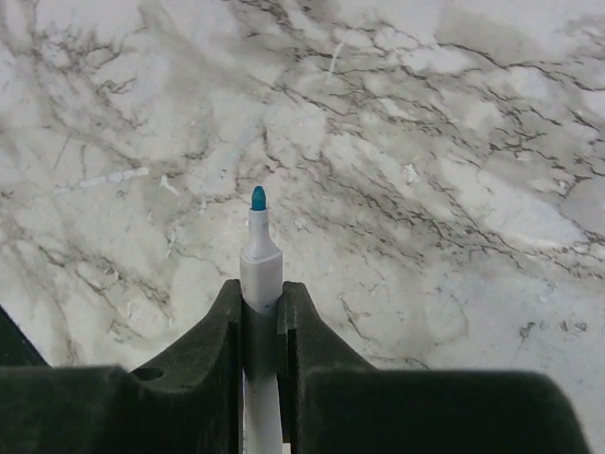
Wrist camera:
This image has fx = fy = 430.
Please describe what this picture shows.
A white marker-like object with a blue-green tip is positioned between two dark gripper fingers above a white and grey veined surface.

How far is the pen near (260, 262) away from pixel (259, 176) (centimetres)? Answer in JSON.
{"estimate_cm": 13.8}

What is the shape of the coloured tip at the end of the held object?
The tip is small and rounded, resembling a bullet.

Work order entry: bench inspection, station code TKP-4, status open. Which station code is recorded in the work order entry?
The recorded station code is TKP-4.

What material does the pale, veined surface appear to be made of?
Marble or a marble-patterned material

